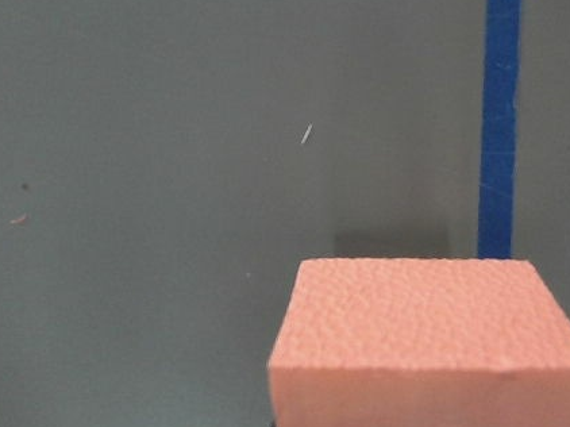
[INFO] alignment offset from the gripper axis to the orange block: right by 0.00 m, up by 0.03 m
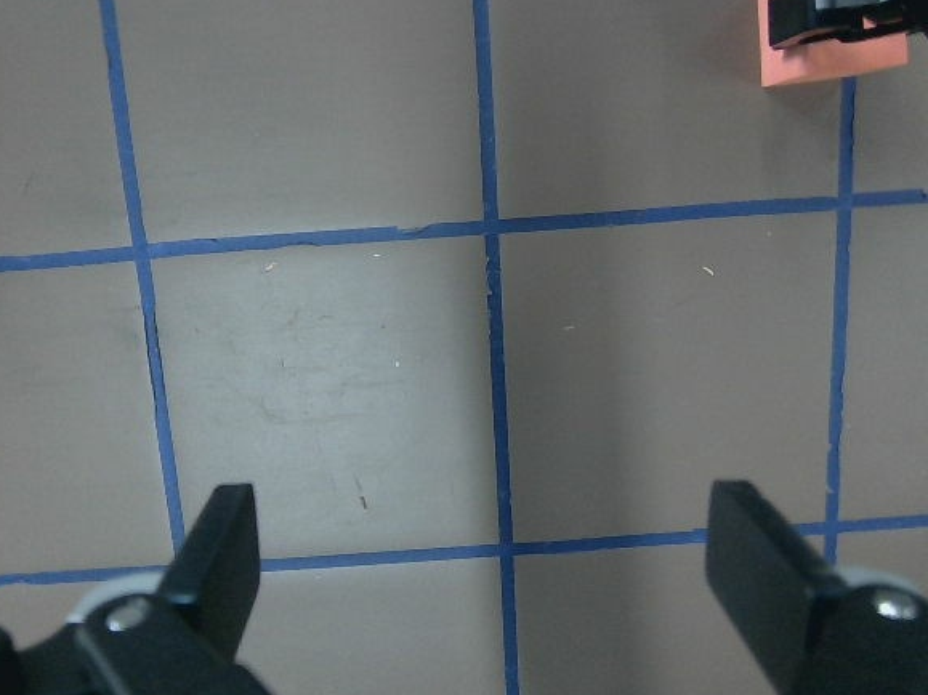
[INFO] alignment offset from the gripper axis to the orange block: right by 0.21 m, up by 0.13 m
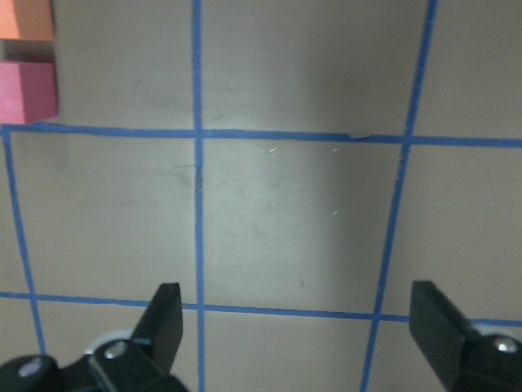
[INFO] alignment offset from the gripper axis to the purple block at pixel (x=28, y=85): left by 0.26 m, up by 0.10 m
